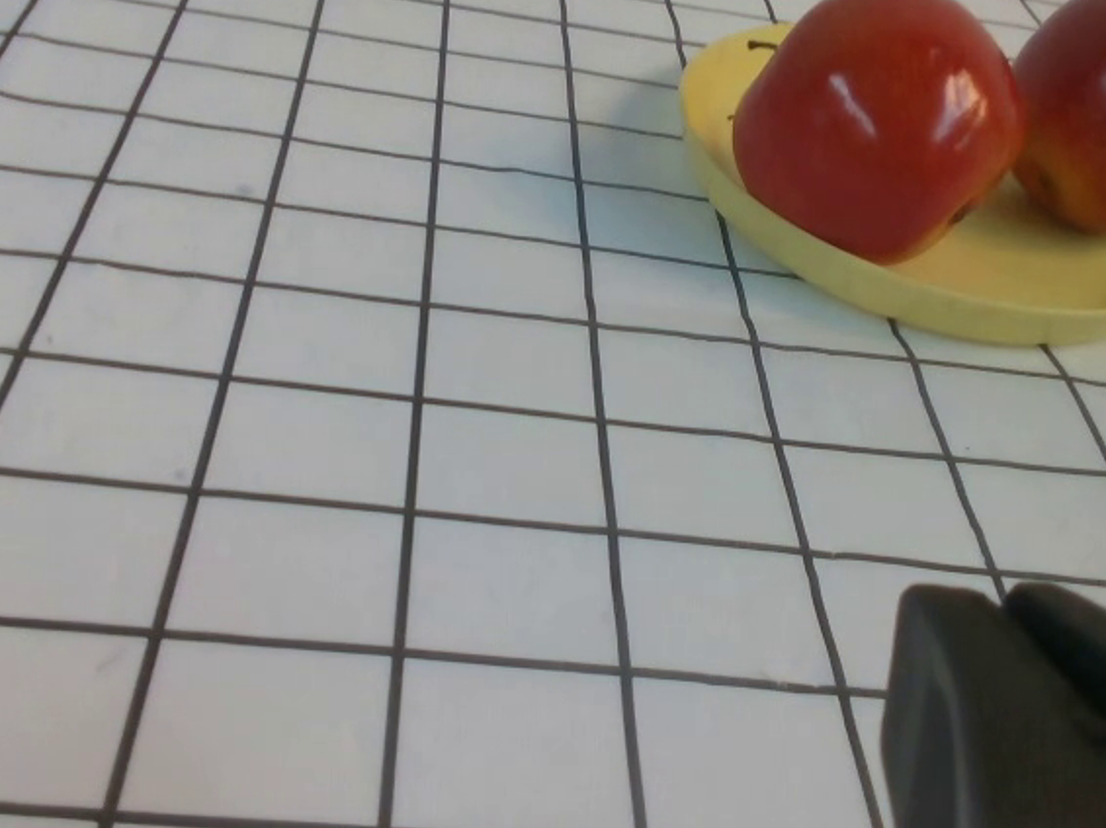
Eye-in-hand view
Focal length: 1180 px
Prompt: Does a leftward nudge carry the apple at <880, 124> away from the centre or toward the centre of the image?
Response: Toward the centre

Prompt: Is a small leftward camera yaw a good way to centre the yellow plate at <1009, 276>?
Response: No

